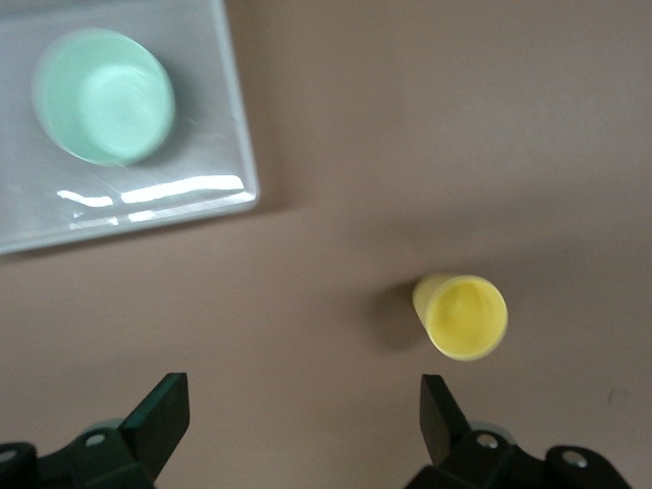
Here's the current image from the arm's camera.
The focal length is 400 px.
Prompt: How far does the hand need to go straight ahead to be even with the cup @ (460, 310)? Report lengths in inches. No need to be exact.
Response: 10 in.

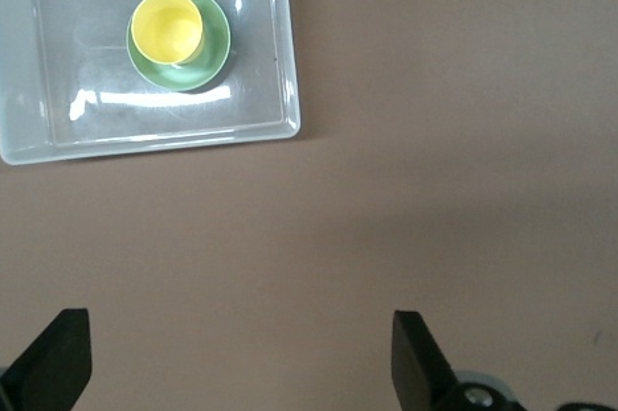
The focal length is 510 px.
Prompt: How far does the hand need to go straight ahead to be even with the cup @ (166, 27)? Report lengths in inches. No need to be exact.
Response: 16 in.

